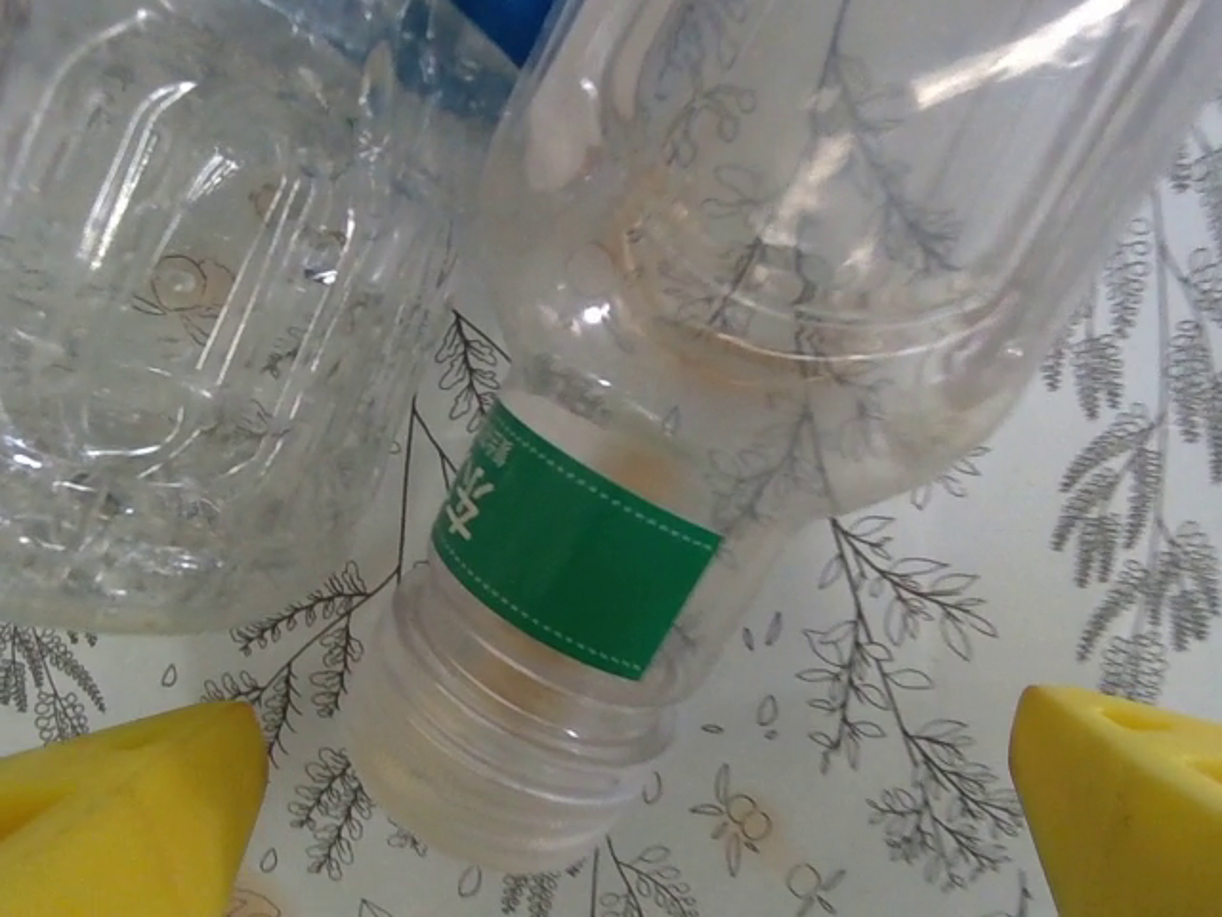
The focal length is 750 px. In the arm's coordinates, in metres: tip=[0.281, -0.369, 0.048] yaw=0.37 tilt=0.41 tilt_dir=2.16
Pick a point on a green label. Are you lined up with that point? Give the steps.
Green label: at (577, 543)
Where the gripper would land: (631, 732)
Error right in the image ~ -0.003 m
Error up in the image ~ 0.027 m
Image right, in the arm's axes = (cos(yaw), sin(yaw)) = (cos(0.37), sin(0.37)) = (0.932, 0.362)
Image up, in the arm's axes = (-sin(yaw), cos(yaw)) = (-0.362, 0.932)
Move = error right * image right + error up * image up = -0.003 * (0.932, 0.362) + 0.027 * (-0.362, 0.932) = (-0.013, 0.024) m
Goal = tip + move = (0.281, -0.369) + (-0.013, 0.024) = (0.268, -0.345) m
Distance to move = sqrt((-0.013)**2 + 0.024**2) = 0.027 m
Lined up (within 0.02 m)? 0.027 >= 0.02, so no
